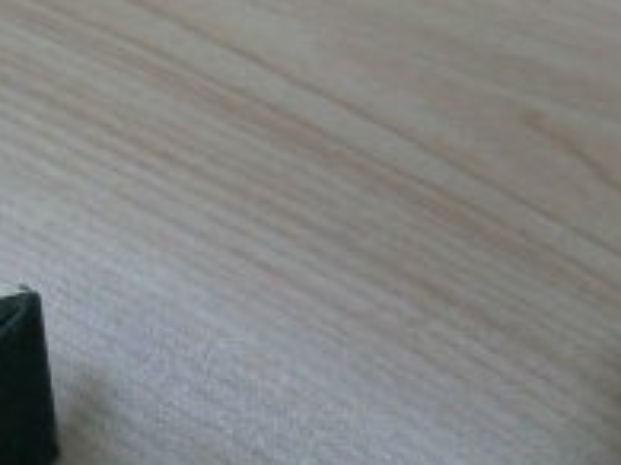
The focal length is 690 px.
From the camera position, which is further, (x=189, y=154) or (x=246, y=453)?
(x=189, y=154)

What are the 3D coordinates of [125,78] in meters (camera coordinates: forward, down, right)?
(0.127, -0.028, -0.033)

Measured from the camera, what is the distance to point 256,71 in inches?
5.04

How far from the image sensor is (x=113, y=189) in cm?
11.6

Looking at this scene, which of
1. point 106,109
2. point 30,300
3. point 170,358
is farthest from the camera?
point 106,109

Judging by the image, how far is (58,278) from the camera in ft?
0.356

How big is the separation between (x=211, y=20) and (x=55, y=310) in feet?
0.205

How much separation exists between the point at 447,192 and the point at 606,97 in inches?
1.44

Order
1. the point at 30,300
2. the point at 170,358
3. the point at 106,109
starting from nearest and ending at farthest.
the point at 30,300 < the point at 170,358 < the point at 106,109

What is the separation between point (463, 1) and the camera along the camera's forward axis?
0.137 m

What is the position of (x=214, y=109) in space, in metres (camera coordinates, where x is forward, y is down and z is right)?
(0.124, -0.022, -0.017)

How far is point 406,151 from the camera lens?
0.120m

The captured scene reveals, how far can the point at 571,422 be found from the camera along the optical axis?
0.098 metres

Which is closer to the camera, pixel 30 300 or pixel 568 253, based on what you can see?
pixel 30 300

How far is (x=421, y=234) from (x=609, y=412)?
3.9 centimetres

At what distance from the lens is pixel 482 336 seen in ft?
0.342

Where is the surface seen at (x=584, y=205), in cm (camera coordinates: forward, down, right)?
(11.5, -0.4, 4.5)

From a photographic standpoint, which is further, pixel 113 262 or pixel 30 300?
pixel 113 262

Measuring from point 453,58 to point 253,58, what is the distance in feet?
0.121

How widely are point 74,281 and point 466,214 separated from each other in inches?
2.51

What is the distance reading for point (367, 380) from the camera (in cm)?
10.1

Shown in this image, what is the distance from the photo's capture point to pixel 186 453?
96 mm
